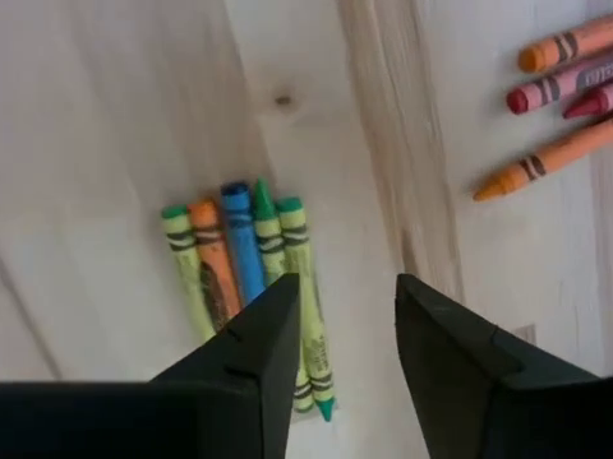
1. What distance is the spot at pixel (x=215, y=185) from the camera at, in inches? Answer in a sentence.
Seen from the camera, the spot at pixel (x=215, y=185) lies at a depth of 5.5 in.
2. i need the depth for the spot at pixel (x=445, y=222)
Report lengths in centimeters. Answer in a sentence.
The distance from the camera to the spot at pixel (x=445, y=222) is 15.0 cm.
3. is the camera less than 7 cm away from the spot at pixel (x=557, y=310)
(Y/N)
N
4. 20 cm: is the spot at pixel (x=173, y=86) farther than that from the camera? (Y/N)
N
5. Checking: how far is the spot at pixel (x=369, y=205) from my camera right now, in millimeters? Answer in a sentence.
From the lens, the spot at pixel (x=369, y=205) is about 146 mm away.
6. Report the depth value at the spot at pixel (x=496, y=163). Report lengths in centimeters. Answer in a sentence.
The spot at pixel (x=496, y=163) has a depth from the camera of 14.5 cm.
